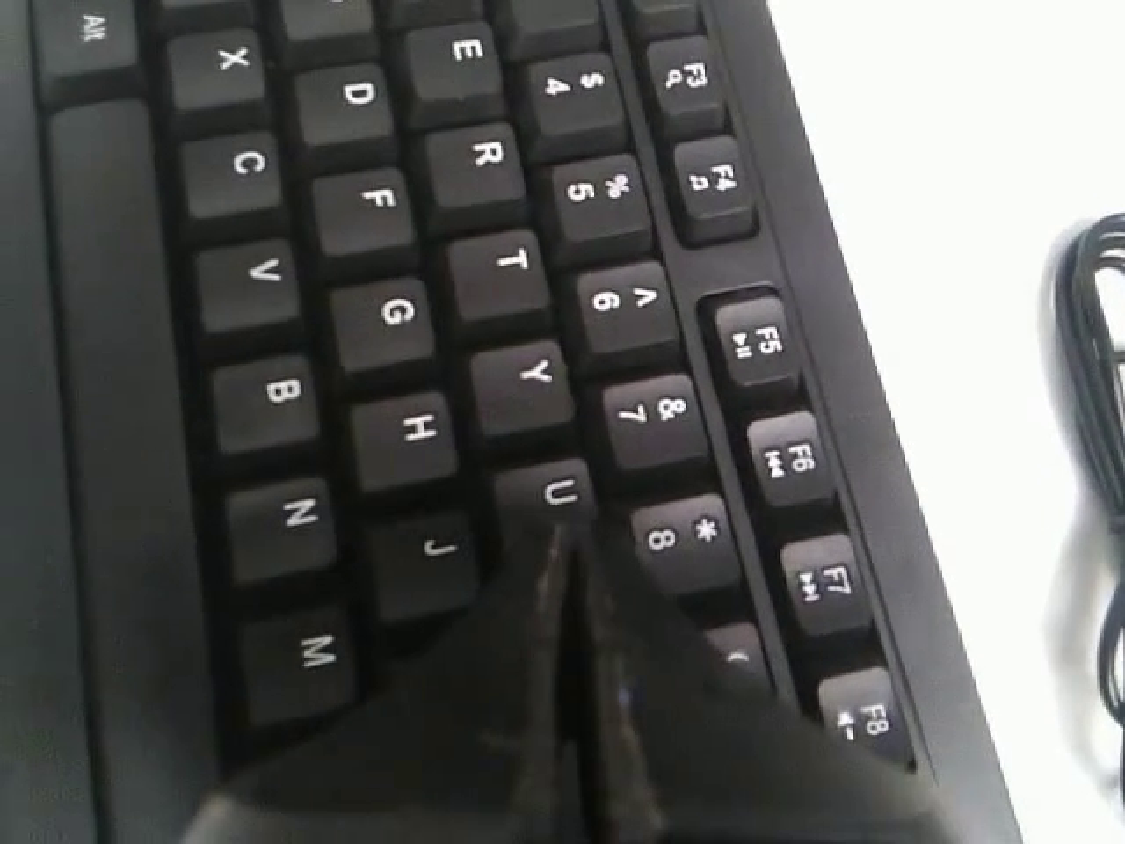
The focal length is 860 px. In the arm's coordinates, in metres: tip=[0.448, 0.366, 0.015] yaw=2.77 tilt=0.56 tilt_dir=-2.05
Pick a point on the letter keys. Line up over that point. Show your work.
Letter keys: at (406, 317)
Spot straight below the gripper: (570, 628)
Error right in the picture ≈ -0.025 m
Error up in the picture ≈ 0.046 m
Picture right, in the arm's axes = (cos(yaw), sin(yaw)) = (cos(2.77), sin(2.77)) = (-0.932, 0.363)
Picture up, in the arm's axes = (-sin(yaw), cos(yaw)) = (-0.363, -0.932)
Move = error right × picture right + error up × picture up = -0.025 × (-0.932, 0.363) + 0.046 × (-0.363, -0.932) = (0.007, -0.052) m
Target = tip + move = (0.448, 0.366) + (0.007, -0.052) = (0.455, 0.314) m
Length of the move = √(0.007² + (-0.052)²) = 0.052 m
Lined up before the move (within 0.02 m)? 0.052 ≥ 0.02, so no
